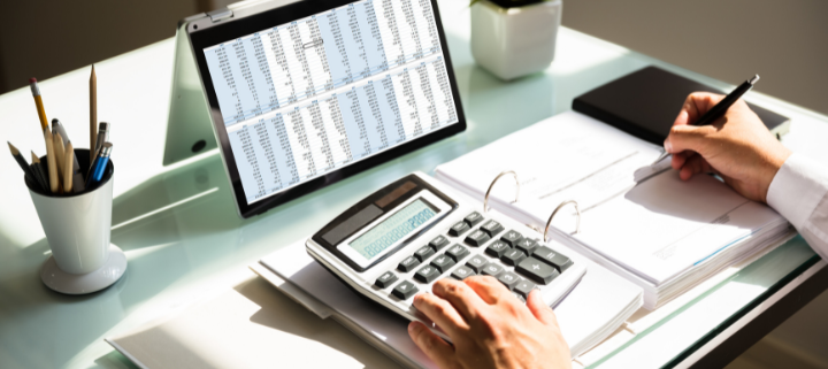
Question: In three-dimensional space, how far apart are the black pen seen at [719, 108] and the white notebook seen at [619, 205]?
Answer: approx. 0.148 m

Question: Compare the depth of the black leather folder seen at [653, 104] and the calculator seen at [435, 246]. Which is farther?
Answer: the black leather folder

Question: Compute the norm of the vector from the calculator seen at [435, 246] to the black leather folder seen at [653, 104].
Answer: approx. 0.366 m

Question: Guess how far point [281, 122] is from the lens.
Answer: approx. 0.935 m

Question: If you measured from the camera, would the black pen seen at [719, 108] or the white ceramic cup seen at [77, 222] be closer?
Answer: the white ceramic cup

Question: How far is the white notebook seen at [619, 205] from me, looking through this camera?
Answer: approx. 0.919 m

